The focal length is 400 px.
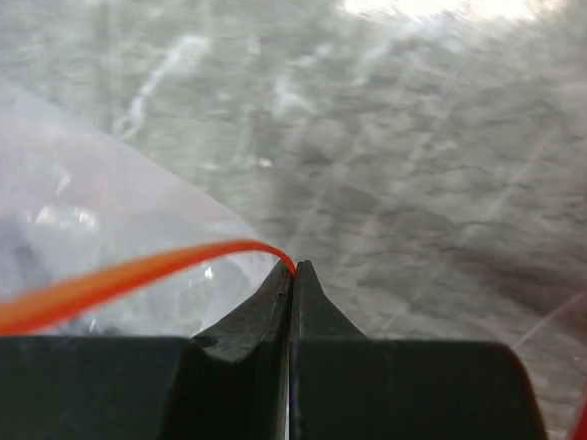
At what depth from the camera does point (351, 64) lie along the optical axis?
15.7 cm

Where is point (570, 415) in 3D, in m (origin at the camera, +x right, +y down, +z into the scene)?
(0.104, 0.073, 0.142)

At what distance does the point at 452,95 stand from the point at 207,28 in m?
0.133

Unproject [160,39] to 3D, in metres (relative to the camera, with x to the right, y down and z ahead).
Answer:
(-0.077, -0.105, 0.232)

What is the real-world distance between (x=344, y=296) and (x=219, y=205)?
9.7 cm

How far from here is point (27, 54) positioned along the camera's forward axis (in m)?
0.368

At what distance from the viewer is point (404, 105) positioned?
148 millimetres

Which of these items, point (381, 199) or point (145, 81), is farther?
point (145, 81)

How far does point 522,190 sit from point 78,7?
1.013ft

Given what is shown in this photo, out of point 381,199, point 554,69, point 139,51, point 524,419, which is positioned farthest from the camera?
point 139,51

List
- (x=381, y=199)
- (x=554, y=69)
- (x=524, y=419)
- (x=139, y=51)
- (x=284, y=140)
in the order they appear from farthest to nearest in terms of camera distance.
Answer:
1. (x=139, y=51)
2. (x=284, y=140)
3. (x=381, y=199)
4. (x=554, y=69)
5. (x=524, y=419)

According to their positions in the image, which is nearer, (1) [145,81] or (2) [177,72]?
(2) [177,72]

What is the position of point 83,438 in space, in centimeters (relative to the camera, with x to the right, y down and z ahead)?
(-1.6, 1.6, 3.0)

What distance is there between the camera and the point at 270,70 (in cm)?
18.5

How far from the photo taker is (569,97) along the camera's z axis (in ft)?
0.371

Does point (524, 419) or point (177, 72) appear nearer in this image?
point (524, 419)

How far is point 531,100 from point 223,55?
0.145 metres

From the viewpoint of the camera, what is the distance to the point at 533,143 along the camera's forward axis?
0.404 feet

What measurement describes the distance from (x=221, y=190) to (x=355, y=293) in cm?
10.2

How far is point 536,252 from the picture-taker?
13.3 cm

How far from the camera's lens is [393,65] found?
0.478 feet

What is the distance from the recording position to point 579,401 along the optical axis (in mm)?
136

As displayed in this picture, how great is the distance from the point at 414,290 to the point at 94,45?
0.273 meters
